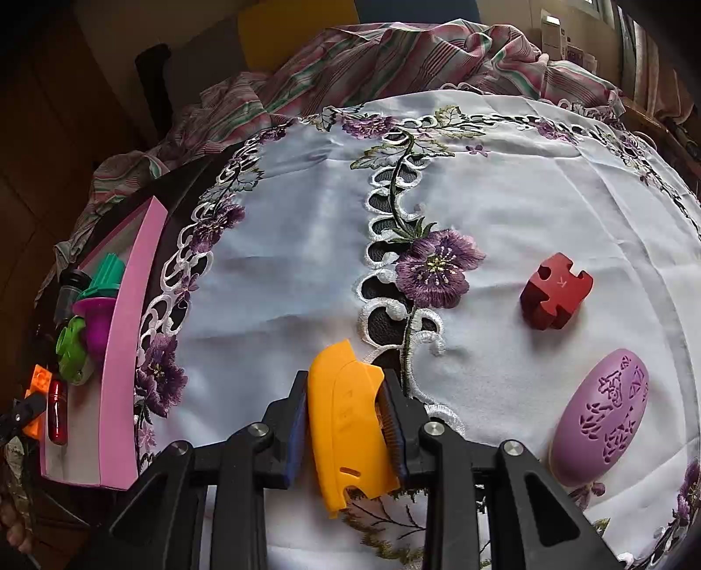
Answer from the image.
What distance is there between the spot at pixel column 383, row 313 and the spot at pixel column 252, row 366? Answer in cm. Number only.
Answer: 7.6
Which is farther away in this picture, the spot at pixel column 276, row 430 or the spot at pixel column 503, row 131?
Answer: spot at pixel column 503, row 131
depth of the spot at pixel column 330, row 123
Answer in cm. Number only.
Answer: 27.7
